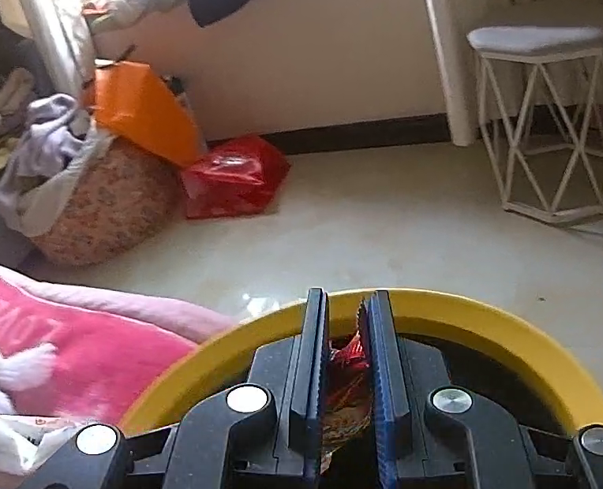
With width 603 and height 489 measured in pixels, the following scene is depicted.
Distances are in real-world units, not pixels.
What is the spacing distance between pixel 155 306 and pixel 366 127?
1237mm

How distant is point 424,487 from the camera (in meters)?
0.067

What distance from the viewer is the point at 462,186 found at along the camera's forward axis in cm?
122.3

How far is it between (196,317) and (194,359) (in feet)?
0.311

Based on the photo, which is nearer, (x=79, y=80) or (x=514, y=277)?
(x=514, y=277)

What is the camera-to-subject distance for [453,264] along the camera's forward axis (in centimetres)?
103.1

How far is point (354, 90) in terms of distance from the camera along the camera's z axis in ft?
4.729

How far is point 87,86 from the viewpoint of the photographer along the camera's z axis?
160.3cm

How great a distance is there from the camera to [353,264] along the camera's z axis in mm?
1153

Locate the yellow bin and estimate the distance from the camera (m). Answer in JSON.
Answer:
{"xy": [478, 312], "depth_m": 0.250}

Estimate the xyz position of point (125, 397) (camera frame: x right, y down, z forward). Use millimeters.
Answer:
(-128, 113, 325)

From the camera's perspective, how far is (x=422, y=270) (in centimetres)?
105.2

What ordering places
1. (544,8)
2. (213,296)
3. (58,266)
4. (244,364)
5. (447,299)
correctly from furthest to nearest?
(58,266) > (213,296) > (544,8) > (244,364) > (447,299)

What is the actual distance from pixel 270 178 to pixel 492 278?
0.819 metres

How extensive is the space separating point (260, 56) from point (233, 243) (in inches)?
23.97

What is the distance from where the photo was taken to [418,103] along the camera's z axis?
1.387 metres

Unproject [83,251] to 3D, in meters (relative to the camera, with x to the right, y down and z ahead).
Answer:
(-0.728, 0.038, 1.500)

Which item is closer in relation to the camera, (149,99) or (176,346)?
(176,346)
